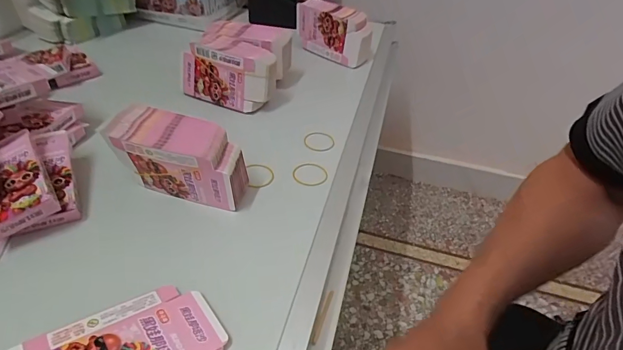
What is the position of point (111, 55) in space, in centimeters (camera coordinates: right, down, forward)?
(-42.6, -25.4, 81.4)

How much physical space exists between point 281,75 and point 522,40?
42.9cm

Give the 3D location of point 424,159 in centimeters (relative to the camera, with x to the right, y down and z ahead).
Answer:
(47.1, -6.5, 159.4)

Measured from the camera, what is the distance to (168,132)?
16.04 inches

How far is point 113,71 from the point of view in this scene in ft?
2.723

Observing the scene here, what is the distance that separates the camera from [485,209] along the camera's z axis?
4.929 feet

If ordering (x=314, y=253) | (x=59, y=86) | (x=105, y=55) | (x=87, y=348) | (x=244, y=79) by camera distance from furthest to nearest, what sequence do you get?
(x=105, y=55) → (x=59, y=86) → (x=244, y=79) → (x=314, y=253) → (x=87, y=348)

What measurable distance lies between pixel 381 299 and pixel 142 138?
93.1cm

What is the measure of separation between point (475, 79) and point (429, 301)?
0.693 m

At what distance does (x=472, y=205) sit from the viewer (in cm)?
151.6

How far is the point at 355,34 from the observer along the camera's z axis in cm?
74.3

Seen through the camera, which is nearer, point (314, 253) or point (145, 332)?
point (145, 332)

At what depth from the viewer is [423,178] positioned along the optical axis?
1.620 m

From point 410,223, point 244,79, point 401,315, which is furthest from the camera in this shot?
point 410,223

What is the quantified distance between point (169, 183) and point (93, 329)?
0.170 m

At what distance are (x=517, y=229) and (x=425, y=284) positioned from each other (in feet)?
2.937

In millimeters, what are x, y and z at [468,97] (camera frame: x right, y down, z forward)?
(312, -155, 762)

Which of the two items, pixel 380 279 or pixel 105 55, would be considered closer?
pixel 105 55

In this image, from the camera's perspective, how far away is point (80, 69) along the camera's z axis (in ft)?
2.086

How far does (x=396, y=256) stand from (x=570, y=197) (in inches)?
37.68

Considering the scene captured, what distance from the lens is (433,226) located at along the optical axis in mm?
1408

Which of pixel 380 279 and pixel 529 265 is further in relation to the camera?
pixel 380 279

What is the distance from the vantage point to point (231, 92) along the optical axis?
1.940 ft
